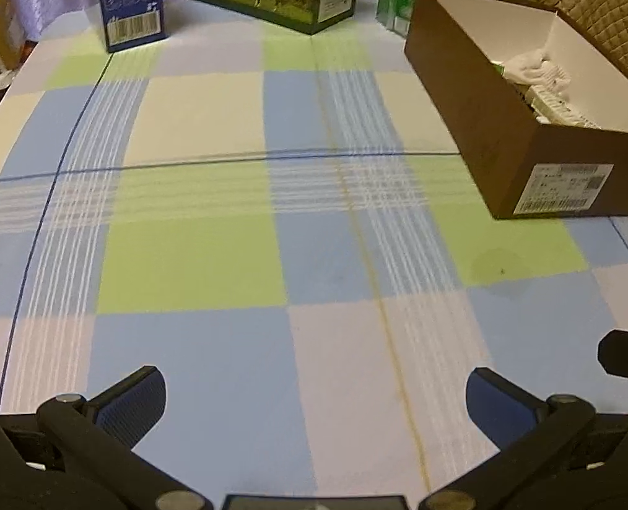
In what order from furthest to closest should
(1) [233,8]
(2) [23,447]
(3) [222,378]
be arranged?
(1) [233,8], (3) [222,378], (2) [23,447]

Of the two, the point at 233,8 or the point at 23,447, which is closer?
the point at 23,447

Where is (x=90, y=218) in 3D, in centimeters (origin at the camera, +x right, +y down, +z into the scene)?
(-20.5, -3.4, 38.9)

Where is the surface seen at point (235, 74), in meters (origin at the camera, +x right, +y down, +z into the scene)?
(-0.101, -0.231, 0.556)

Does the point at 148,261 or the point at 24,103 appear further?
the point at 24,103

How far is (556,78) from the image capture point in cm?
56.6

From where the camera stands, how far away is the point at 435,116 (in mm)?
536

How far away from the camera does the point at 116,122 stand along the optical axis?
1.568 feet

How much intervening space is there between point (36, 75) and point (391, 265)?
0.55 metres

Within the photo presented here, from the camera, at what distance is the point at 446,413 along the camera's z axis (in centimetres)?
30.0

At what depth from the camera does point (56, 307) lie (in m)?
0.33

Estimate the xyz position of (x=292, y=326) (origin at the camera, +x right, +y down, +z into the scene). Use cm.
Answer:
(-1.6, 5.2, 33.8)

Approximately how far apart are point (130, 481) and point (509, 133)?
409mm

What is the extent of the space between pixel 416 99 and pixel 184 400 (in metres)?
0.45

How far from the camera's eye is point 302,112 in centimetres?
51.2

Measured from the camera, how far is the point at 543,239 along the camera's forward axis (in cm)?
41.9

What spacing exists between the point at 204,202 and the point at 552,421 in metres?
0.37

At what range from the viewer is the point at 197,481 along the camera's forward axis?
257 mm

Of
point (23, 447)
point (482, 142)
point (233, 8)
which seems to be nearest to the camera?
point (23, 447)

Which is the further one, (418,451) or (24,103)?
(24,103)

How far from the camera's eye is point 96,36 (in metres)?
0.61

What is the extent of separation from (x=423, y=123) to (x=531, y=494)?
0.51m

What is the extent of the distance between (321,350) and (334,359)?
0.039 feet
